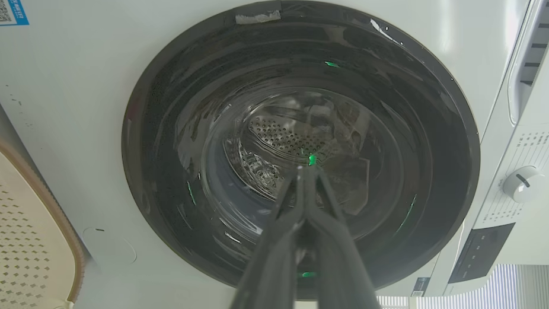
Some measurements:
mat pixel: not in the image
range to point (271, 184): 52.5 centimeters
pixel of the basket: (16, 236)
